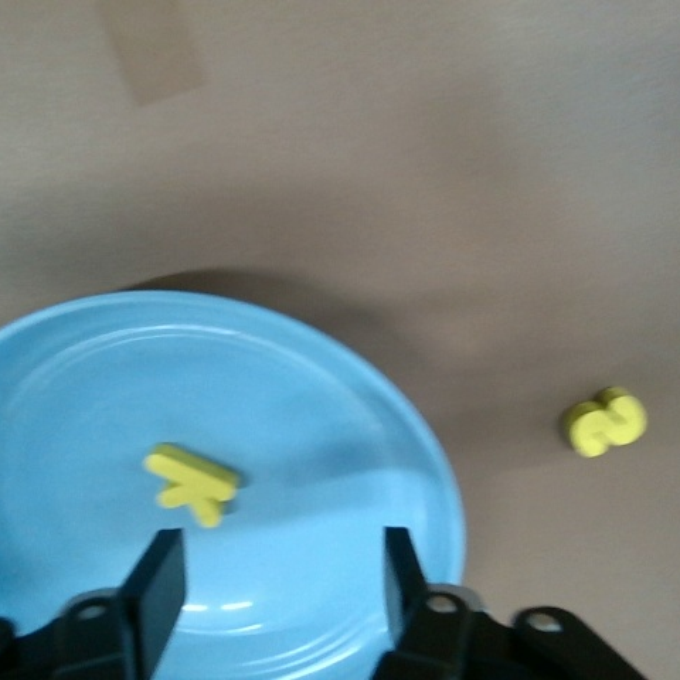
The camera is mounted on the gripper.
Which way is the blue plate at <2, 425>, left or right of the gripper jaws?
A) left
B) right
A

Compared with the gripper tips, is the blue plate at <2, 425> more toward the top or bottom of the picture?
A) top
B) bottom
A

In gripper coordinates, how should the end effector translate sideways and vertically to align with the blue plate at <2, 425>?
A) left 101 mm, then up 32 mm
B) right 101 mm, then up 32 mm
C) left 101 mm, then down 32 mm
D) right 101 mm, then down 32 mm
A

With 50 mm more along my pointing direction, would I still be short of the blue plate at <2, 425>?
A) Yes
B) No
B

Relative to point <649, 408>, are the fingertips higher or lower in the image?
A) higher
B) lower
B

